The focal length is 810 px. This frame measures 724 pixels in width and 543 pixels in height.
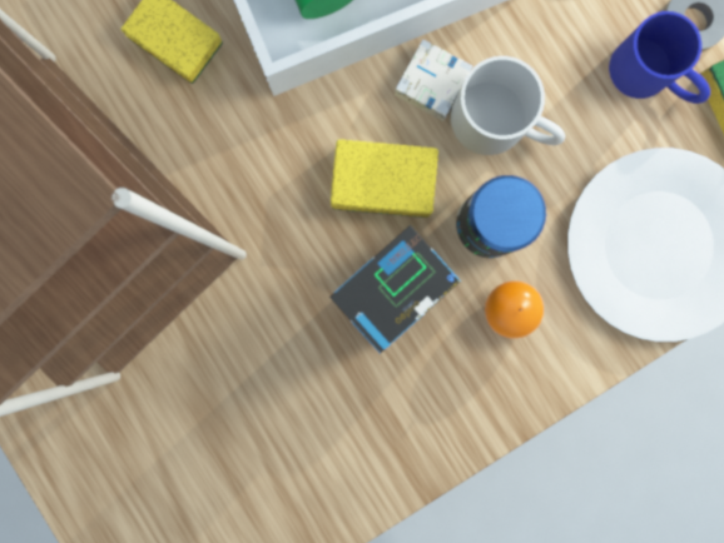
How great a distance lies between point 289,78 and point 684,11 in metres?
0.430

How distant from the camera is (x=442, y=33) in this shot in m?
0.890

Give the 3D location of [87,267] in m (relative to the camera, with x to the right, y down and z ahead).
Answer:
(-0.193, -0.003, 0.568)

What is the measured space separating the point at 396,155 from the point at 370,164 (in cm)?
2.9

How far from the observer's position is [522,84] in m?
0.844

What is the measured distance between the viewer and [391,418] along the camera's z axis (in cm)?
87.1

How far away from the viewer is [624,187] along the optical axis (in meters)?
0.874

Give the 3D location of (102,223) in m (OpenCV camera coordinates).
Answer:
(-0.139, -0.026, 0.433)

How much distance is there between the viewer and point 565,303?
34.57 inches

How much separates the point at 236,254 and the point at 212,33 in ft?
0.794

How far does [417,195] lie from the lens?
844 millimetres

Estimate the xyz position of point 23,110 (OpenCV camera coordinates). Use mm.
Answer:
(-178, -85, 426)

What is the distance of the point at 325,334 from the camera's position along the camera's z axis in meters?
0.874

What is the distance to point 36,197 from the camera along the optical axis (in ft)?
1.391

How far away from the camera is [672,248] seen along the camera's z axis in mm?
878
